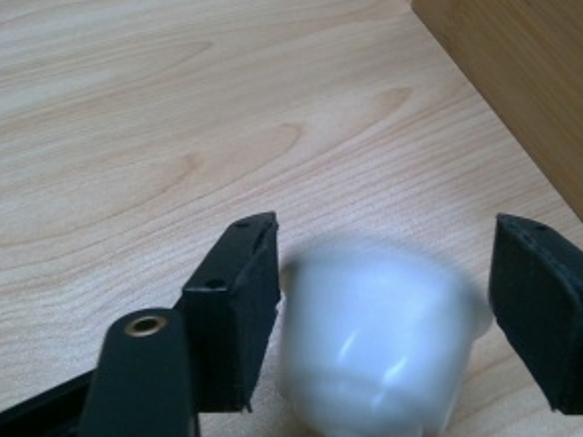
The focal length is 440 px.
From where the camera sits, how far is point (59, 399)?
0.07 metres

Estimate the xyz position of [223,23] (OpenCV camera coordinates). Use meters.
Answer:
(-0.031, -0.092, 0.210)

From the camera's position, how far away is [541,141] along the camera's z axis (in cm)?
15.3

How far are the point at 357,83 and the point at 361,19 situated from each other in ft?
0.15

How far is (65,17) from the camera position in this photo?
21.6cm

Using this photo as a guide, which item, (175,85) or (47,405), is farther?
(175,85)

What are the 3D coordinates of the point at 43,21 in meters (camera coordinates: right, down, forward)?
(-0.113, -0.091, 0.215)

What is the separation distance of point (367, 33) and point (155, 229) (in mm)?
131

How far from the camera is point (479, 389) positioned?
0.12m

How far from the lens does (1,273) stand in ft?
0.49

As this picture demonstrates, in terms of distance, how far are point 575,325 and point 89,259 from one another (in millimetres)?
142

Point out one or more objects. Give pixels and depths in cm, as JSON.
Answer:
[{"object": "white capsule", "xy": [373, 351], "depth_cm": 6.8}]

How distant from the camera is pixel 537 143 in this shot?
15.5 centimetres

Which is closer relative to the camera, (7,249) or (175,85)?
(7,249)

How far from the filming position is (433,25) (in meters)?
0.20

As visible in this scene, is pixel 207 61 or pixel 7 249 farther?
pixel 207 61

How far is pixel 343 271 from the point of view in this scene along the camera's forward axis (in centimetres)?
7.7

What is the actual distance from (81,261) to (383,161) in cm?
11.1
